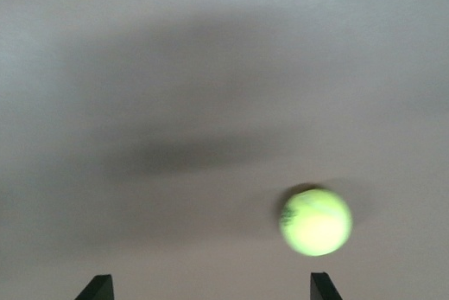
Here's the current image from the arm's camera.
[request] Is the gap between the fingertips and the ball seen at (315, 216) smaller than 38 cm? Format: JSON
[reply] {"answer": true}
